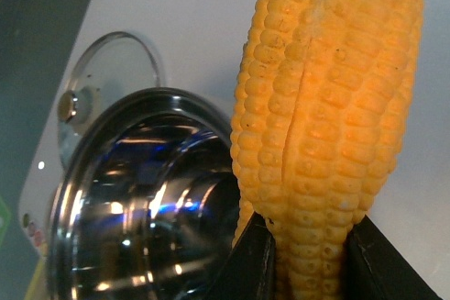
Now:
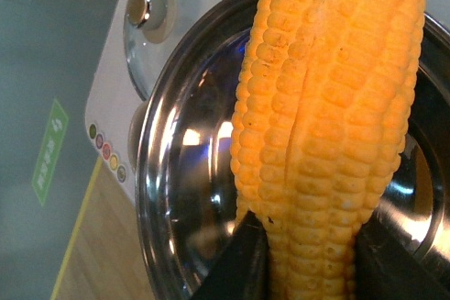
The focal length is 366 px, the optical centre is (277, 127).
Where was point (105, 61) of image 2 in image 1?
[41, 153]
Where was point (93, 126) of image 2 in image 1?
[26, 214]
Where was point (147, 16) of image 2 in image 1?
[73, 113]
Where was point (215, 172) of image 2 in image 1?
[122, 236]
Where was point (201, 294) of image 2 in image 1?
on the gripper
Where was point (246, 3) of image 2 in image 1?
[130, 103]
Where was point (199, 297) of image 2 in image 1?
on the gripper
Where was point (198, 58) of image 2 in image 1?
[101, 144]
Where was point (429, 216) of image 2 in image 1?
hidden
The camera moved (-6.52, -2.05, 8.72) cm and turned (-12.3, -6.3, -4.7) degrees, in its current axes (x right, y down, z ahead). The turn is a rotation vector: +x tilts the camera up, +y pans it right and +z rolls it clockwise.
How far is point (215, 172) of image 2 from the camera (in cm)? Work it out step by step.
Match in image 1: (122, 236)
Lens distortion: small
Corrected for the turn = (122, 236) rotated by (12.3, 6.3, 4.7) degrees = (167, 142)
Disparity in x = 167 − 215 = -48 px
Pixels from centre = 167 − 277 = -110 px
Depth = (focal length × move right − pixels from centre × move ahead) / disparity = (366 × (-6.52) − (-110) × 8.72) / (-48) = (-2386.32 − (-959.2)) / (-48) = -1427.12 / (-48) = 29.7 cm
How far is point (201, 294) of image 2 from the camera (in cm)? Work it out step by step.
Match in image 1: it moves with the camera, so can't triangulate
Estimated depth ≈ 6.5 cm
